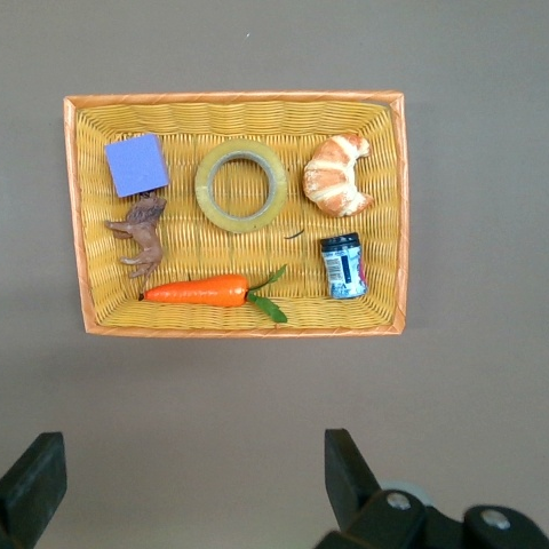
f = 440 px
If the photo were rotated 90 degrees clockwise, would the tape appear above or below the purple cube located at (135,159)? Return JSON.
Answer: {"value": "below"}
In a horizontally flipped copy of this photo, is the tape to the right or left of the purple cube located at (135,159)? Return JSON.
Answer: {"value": "left"}
